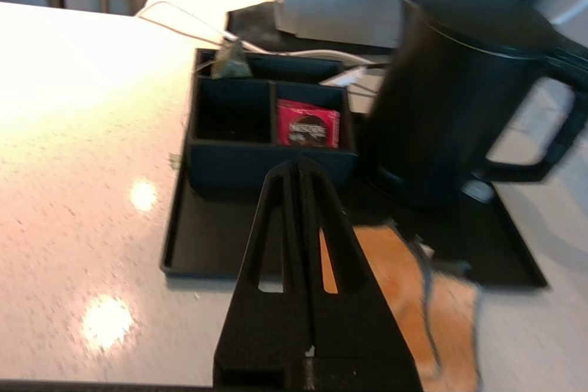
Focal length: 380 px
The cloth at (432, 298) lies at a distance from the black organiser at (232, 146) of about 220 millimetres.
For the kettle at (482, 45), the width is 174 millimetres.
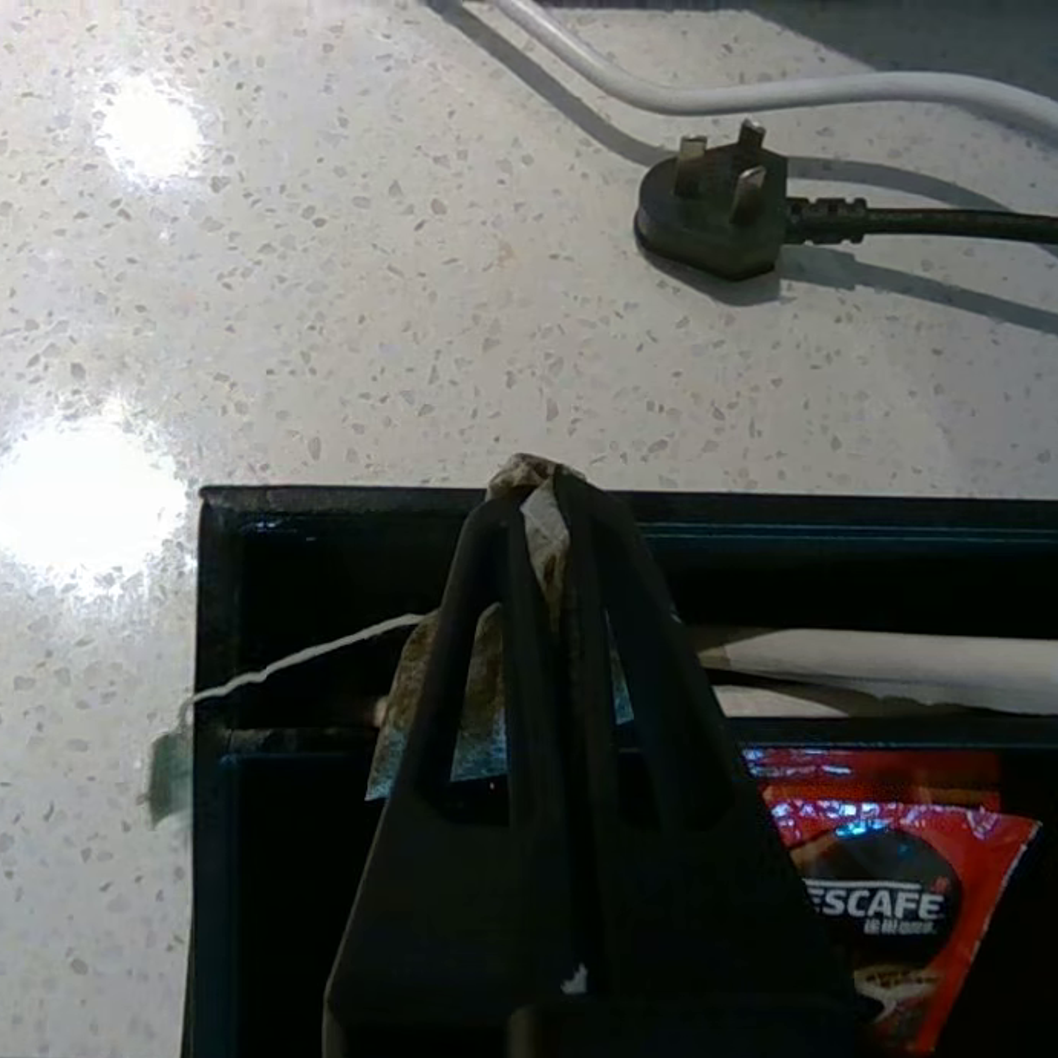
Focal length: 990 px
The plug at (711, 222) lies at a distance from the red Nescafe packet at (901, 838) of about 159 millimetres.
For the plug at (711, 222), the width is 39 millimetres.
